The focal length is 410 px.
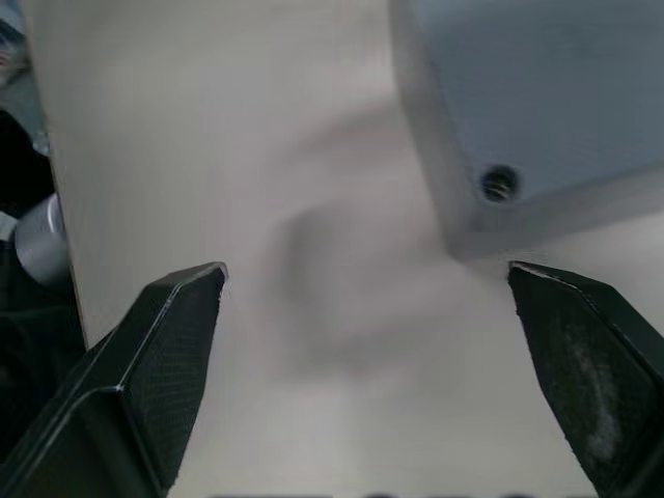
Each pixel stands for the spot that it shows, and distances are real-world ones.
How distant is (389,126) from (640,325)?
4.19 inches

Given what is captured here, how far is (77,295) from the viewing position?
0.161 metres

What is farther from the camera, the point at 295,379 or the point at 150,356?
the point at 295,379

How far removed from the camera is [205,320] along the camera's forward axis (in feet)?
0.289

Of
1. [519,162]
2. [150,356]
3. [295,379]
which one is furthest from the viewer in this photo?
[295,379]

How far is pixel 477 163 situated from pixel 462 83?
0.022 meters

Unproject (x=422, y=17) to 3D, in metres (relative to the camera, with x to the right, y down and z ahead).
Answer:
(0.026, -0.064, 0.112)

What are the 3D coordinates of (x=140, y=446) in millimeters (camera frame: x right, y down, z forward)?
(-29, 30, 60)

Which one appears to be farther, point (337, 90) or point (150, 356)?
point (337, 90)

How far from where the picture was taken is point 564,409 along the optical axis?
77mm

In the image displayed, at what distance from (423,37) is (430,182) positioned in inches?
1.86

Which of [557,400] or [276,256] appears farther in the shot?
[276,256]

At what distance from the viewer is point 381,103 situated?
15.3cm

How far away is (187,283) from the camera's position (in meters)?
0.079

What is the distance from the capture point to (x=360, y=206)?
0.145 m

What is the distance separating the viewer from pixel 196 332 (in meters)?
0.081

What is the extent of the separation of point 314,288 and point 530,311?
7.1 cm

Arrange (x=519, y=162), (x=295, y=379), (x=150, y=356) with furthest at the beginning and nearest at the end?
(x=295, y=379)
(x=519, y=162)
(x=150, y=356)

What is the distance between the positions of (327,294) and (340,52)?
96 mm

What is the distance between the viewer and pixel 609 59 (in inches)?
3.68

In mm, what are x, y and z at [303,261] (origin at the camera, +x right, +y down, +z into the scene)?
(-10, 6, 143)

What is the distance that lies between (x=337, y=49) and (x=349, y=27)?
0.034 feet

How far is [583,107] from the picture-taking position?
0.093 m
